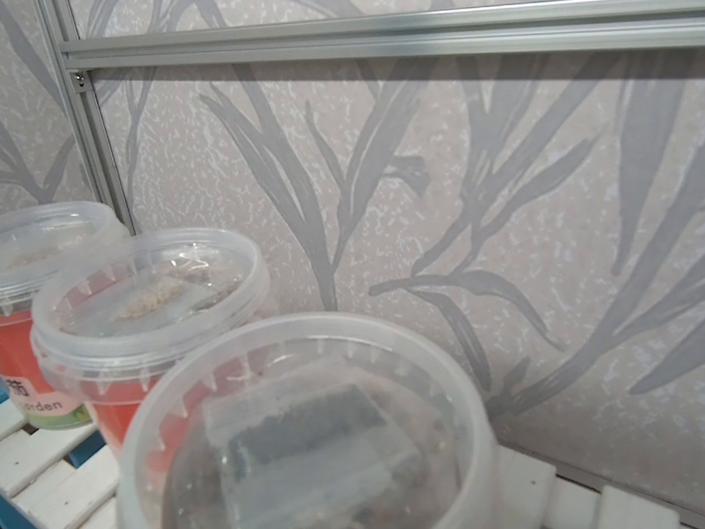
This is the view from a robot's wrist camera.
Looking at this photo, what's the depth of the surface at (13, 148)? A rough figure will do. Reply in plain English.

Measured from the camera, the surface at (13, 148) is 606 millimetres away.

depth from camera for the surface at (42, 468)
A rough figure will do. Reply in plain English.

In camera coordinates, the surface at (42, 468) has a depth of 158 millimetres.

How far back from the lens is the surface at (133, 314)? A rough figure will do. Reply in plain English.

In this image, the depth of the surface at (133, 314) is roughly 127 millimetres.

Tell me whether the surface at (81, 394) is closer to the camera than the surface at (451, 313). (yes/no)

Yes.

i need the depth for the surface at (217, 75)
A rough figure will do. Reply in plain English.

The surface at (217, 75) is at a depth of 552 millimetres.

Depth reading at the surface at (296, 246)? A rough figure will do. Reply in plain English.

Measured from the camera, the surface at (296, 246) is 596 millimetres away.

